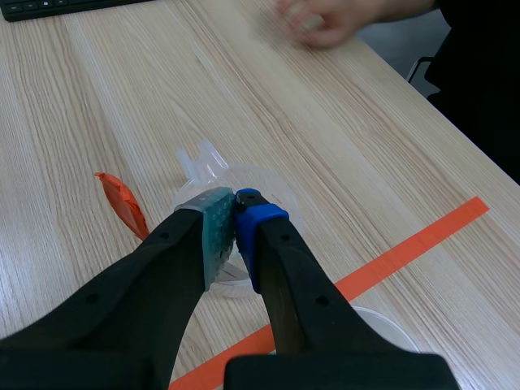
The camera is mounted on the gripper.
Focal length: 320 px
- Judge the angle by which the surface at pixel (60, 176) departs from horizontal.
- ~0°.
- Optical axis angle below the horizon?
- ~60°.
